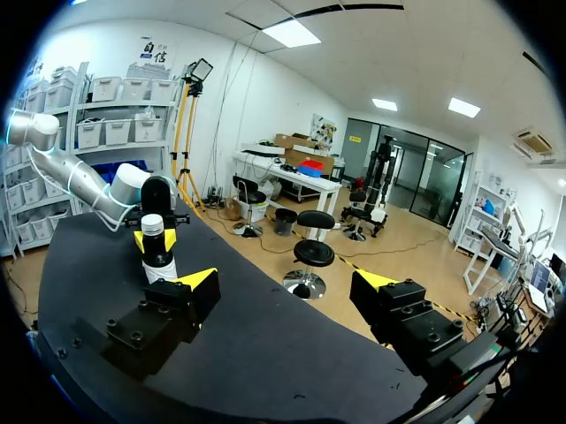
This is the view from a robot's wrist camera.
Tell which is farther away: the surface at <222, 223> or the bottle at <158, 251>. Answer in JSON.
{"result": "surface at <222, 223>"}
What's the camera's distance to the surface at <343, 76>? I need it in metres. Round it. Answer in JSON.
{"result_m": 2.77}
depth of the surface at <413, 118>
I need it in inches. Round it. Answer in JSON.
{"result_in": 144}
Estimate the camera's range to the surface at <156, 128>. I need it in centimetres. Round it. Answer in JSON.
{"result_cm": 134}
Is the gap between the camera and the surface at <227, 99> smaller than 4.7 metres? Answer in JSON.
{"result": true}
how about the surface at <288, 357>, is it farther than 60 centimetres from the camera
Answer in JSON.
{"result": false}
